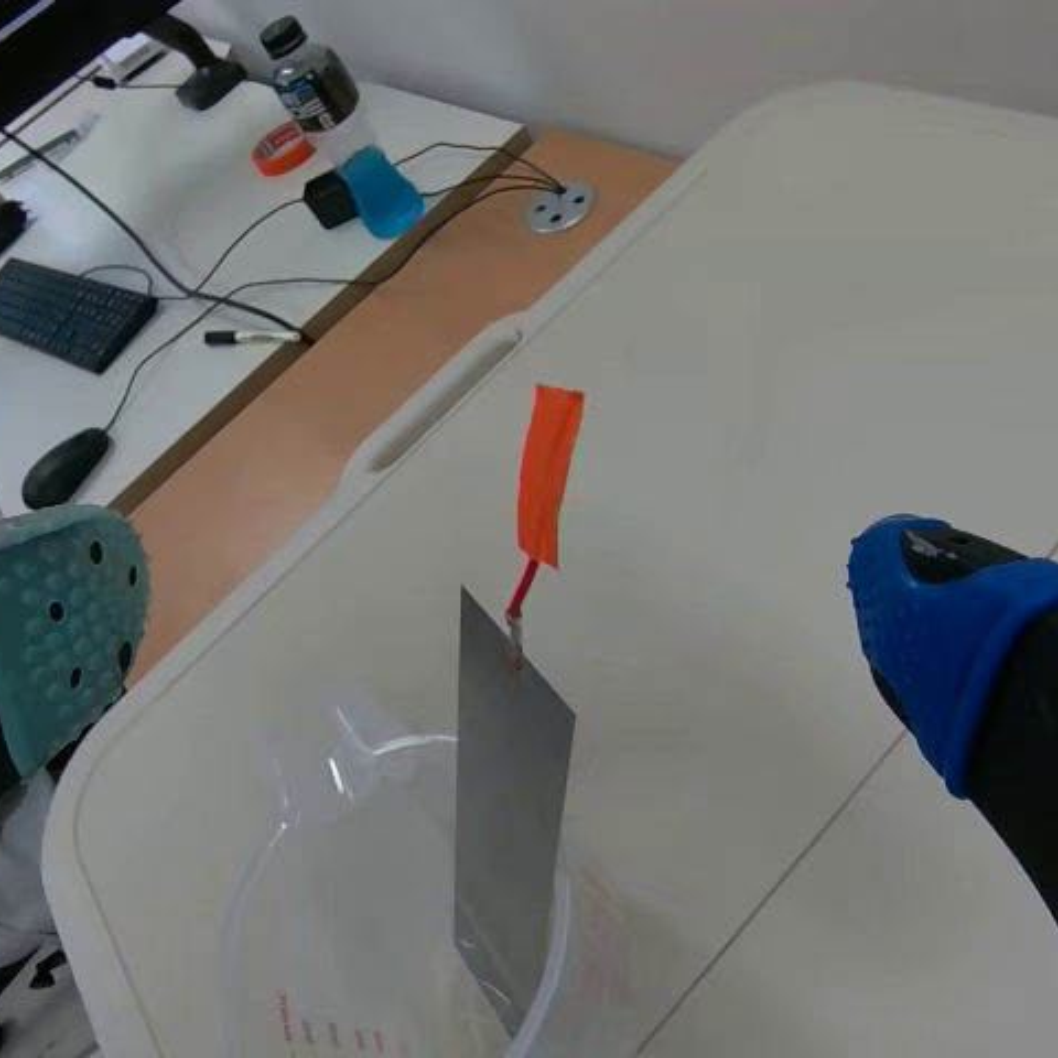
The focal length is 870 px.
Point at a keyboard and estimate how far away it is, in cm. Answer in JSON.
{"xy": [69, 318], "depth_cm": 107.4}
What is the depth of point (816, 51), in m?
0.631
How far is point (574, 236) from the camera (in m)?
0.837
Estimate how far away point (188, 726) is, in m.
0.372
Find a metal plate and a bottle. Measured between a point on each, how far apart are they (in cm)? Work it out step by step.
Metal plate: at (554, 210), depth ≈ 87.0 cm
Bottle: at (314, 87), depth ≈ 80.1 cm
Gap across the image ≈ 24.2 cm
Depth gap = 87.0 - 80.1 = 6.9 cm
Straight-line distance = √(gap across the image² + depth gap²) = √(24.2² + 6.9²) = 25.2 cm
